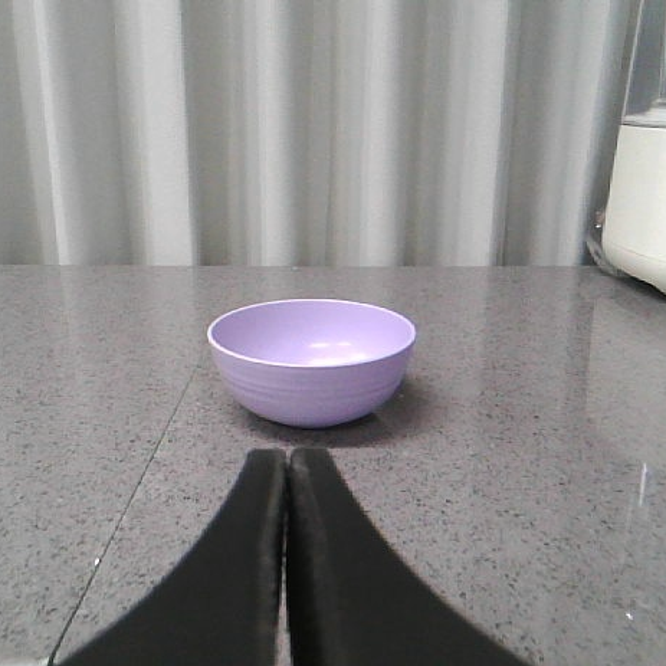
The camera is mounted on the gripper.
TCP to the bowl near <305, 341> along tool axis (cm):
38
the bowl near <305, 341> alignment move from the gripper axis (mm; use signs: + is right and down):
(16, 127)
